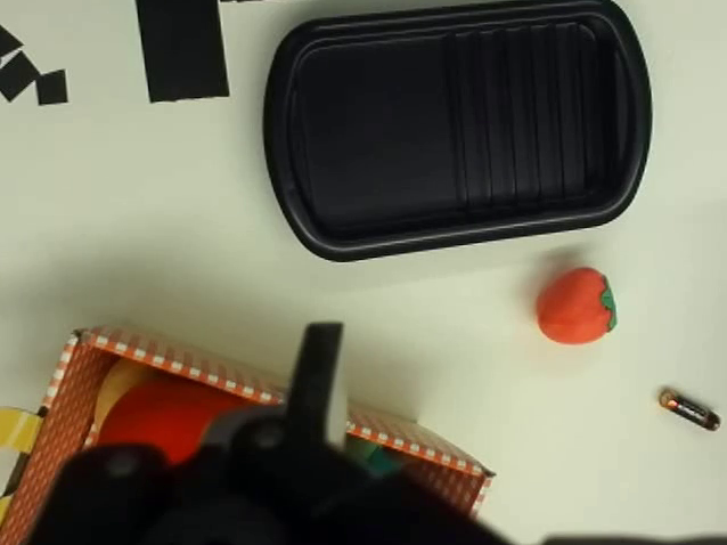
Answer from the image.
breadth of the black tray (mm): 153
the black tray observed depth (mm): 549
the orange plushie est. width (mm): 55
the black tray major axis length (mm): 254
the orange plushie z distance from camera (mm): 563
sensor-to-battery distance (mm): 638
